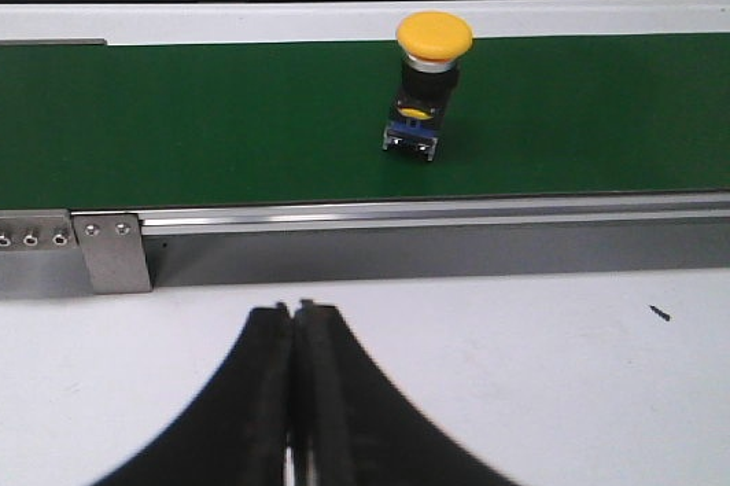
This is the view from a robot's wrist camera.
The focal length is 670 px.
The physical width of the yellow cap at (x=430, y=35) comes out to 3.7 cm.
